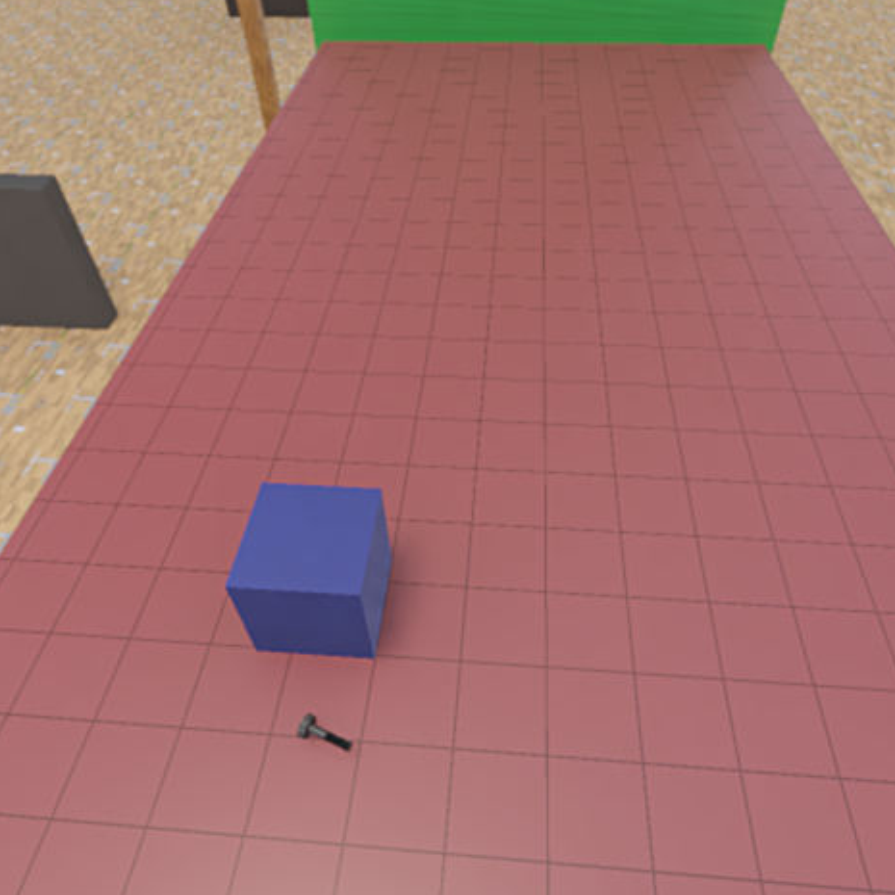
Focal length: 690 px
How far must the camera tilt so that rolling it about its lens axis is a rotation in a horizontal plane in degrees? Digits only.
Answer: 43
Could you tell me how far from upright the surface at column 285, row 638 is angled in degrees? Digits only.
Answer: 0
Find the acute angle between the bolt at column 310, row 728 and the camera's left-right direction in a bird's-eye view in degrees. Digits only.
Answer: 25
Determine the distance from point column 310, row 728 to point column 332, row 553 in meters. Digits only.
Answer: 0.07
